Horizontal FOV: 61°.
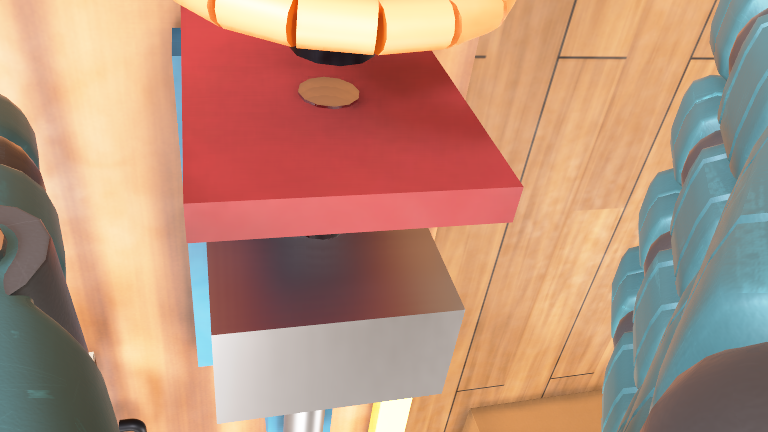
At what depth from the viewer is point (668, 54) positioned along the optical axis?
138.7 centimetres

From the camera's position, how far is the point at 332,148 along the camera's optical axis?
20.4cm

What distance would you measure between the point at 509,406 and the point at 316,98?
6.667 ft

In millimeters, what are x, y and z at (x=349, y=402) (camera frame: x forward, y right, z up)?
(258, -14, -74)

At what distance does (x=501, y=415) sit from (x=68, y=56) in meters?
1.975

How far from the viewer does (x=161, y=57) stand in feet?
1.022

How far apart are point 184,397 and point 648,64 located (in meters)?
1.246

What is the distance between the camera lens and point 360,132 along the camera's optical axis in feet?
0.701

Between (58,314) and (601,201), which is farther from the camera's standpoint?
(601,201)

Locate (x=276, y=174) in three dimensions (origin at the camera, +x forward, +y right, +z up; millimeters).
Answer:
(190, -31, 12)

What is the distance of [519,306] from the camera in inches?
71.26

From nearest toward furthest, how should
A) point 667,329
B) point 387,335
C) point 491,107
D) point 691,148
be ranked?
point 667,329 → point 691,148 → point 387,335 → point 491,107

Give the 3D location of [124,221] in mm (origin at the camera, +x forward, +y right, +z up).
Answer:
(365, -145, -3)

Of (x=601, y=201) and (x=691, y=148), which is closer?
(x=691, y=148)

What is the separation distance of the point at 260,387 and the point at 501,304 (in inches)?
62.98

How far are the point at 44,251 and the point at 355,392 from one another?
0.163 metres

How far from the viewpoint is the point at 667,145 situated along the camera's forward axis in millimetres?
1556

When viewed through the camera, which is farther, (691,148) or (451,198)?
(451,198)

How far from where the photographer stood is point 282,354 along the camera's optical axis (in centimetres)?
23.0

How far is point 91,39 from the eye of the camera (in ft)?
0.979

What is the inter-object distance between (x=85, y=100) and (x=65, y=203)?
0.065m

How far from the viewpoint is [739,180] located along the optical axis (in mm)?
87

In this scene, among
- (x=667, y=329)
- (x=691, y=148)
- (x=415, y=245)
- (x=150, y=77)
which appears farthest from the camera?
(x=150, y=77)
